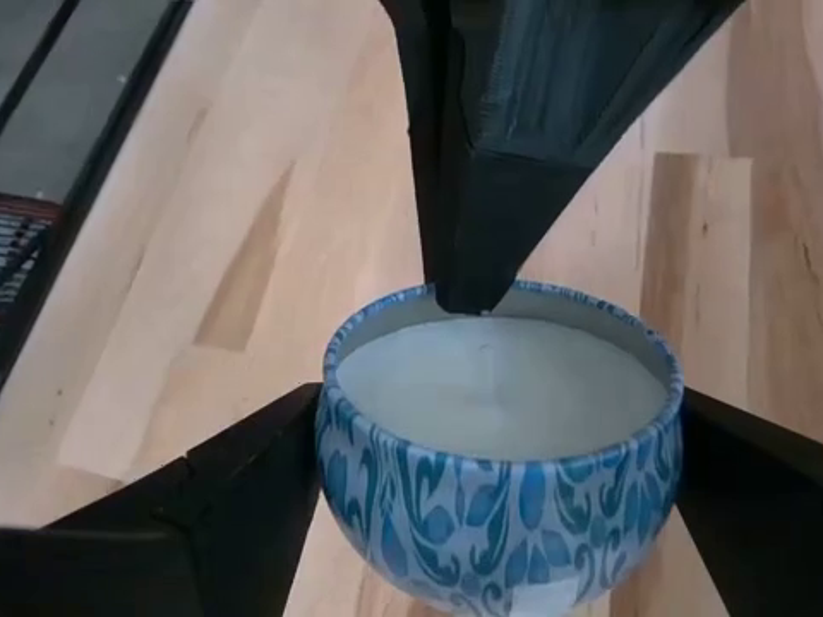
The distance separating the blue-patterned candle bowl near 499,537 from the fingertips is 36 mm.
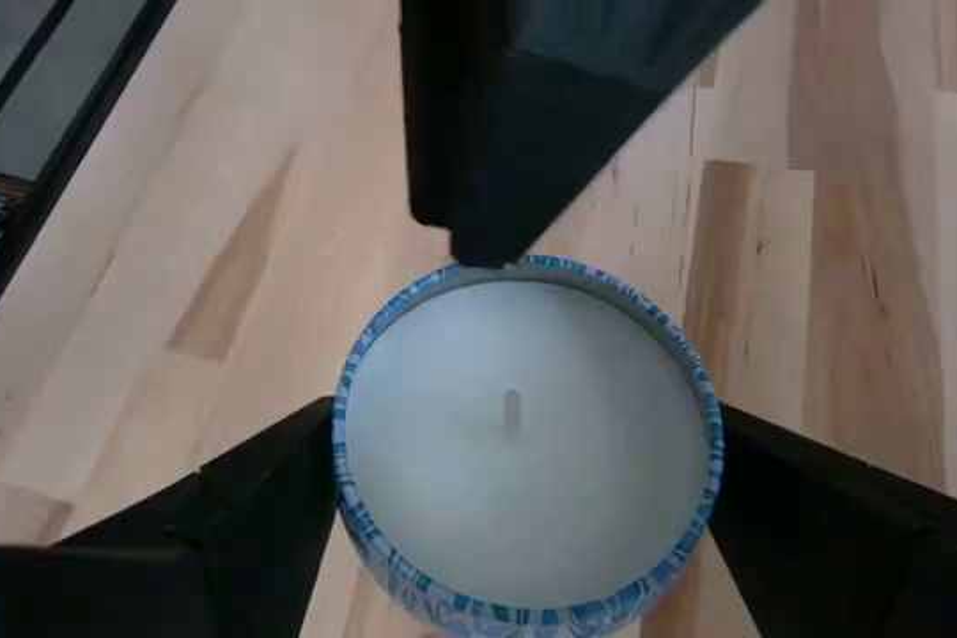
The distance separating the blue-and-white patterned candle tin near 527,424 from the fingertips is 10 mm.
